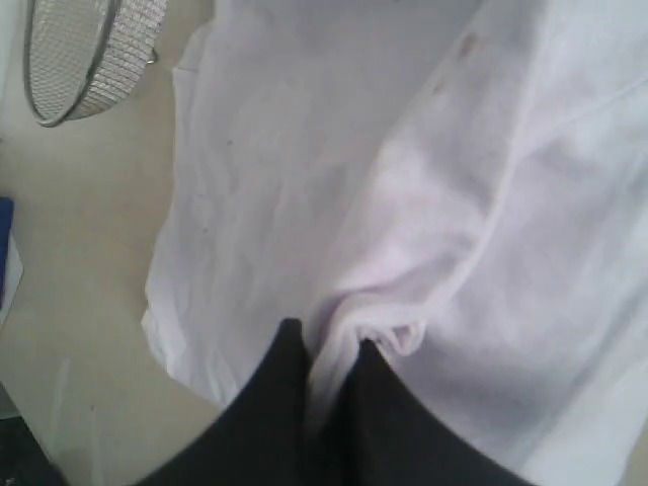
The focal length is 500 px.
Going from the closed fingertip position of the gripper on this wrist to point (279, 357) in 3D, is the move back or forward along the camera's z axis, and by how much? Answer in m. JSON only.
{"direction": "back", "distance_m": 0.025}

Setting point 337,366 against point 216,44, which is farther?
point 216,44

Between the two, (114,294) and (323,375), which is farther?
(114,294)

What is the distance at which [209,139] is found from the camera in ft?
1.221

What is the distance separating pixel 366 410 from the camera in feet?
0.255

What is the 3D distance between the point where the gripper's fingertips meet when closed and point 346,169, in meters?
0.172

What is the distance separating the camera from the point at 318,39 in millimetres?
311

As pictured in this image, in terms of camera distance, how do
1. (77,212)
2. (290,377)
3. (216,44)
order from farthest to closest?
(77,212), (216,44), (290,377)

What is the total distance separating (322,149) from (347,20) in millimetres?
77

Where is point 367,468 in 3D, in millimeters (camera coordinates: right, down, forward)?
(5, 30, 62)

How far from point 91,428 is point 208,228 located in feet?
0.762

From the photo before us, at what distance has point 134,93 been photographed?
470mm

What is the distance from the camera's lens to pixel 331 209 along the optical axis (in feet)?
0.935

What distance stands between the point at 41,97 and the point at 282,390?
0.482 m

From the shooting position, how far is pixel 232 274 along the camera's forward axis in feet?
1.109

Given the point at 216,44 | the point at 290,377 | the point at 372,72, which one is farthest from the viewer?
the point at 216,44

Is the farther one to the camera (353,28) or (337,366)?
(353,28)

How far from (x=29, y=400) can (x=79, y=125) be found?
11.98 inches

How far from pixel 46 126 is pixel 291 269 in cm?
27.1

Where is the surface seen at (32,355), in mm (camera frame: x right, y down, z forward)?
(-320, 147, 556)

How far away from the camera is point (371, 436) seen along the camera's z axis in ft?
0.230

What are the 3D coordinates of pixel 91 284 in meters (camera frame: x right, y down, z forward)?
(-0.222, 0.059, 0.483)

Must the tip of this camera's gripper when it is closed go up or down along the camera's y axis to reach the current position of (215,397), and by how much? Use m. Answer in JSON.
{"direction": "down", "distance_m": 0.086}

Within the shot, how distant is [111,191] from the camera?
47.8cm

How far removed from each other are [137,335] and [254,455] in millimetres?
385

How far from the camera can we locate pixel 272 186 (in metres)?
0.320

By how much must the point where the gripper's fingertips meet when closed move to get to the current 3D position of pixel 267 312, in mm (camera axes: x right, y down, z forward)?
(-34, 24, 191)
